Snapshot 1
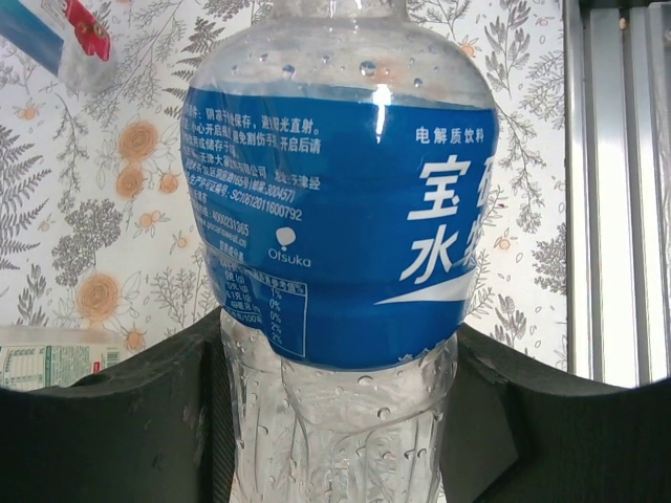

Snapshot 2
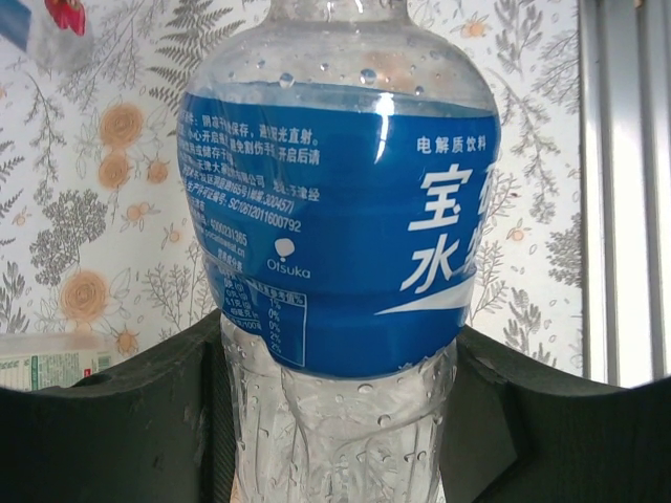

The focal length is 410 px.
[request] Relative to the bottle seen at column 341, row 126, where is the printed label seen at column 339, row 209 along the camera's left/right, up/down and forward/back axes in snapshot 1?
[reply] 0.0 inches left, then 0.4 inches down, then 0.1 inches forward.
